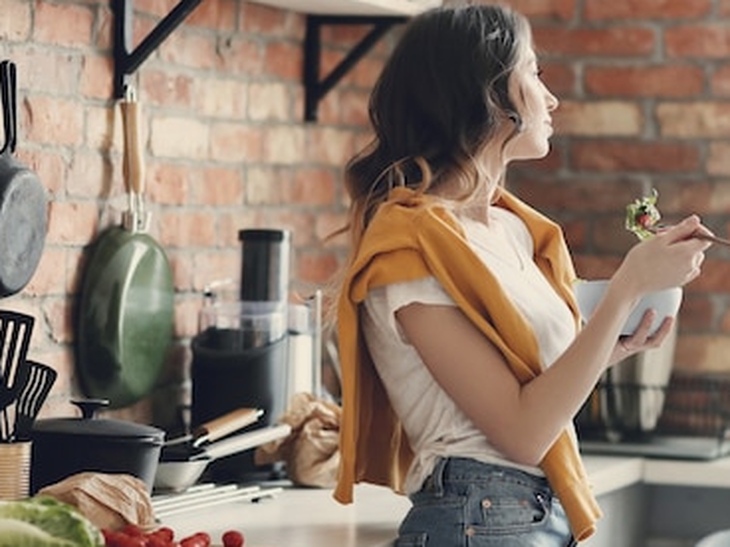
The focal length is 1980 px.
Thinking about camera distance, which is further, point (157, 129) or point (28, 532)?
point (157, 129)

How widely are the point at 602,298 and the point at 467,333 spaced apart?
11.0 inches

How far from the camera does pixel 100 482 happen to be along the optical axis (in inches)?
100

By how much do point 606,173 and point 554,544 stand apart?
1587mm

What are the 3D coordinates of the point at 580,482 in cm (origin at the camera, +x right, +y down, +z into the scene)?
(29, 28, 267)

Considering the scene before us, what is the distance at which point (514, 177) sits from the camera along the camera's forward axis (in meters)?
4.17

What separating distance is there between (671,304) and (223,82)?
3.56 ft

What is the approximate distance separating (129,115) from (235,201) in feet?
1.60

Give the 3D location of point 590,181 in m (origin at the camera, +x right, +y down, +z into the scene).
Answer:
(0.46, -0.19, 4.13)

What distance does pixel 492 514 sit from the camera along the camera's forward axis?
2.61 m

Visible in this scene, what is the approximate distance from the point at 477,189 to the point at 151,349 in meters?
0.76

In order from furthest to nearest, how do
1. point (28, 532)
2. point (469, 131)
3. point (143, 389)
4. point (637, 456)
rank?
point (637, 456) → point (143, 389) → point (469, 131) → point (28, 532)

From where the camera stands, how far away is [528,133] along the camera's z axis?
2.74m

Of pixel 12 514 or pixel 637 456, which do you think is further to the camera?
pixel 637 456

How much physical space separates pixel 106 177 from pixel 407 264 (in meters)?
0.75

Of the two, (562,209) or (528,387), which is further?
(562,209)

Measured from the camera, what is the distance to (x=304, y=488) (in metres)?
3.21

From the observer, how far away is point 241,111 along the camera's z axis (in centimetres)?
362

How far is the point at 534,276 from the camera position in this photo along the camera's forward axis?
9.19 feet

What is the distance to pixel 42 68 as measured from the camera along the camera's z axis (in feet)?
9.72

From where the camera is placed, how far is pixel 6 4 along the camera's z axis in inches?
113

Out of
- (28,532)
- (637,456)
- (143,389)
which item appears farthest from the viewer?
(637,456)

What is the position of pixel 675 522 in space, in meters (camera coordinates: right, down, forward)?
(0.62, 0.50, 4.00)
